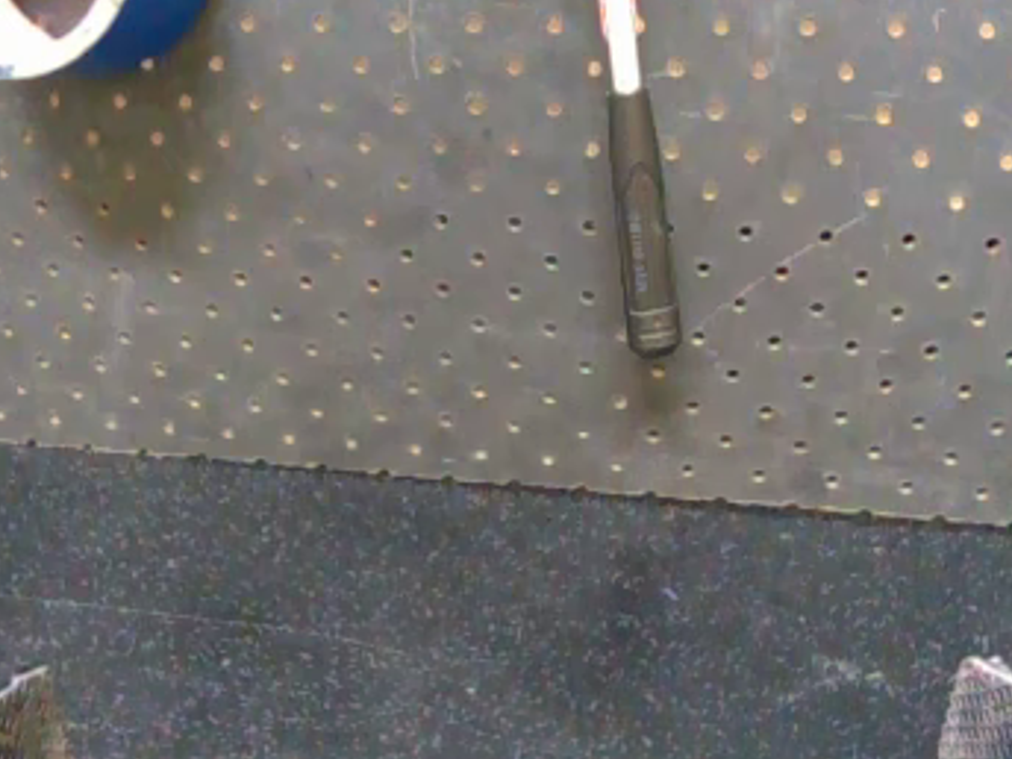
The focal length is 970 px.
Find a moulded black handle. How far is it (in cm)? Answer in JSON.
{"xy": [651, 310], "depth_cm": 31.8}
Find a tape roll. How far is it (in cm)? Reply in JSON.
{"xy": [110, 30], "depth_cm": 27.9}
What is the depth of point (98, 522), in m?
0.361
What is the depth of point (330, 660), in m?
0.299
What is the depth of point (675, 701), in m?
0.278
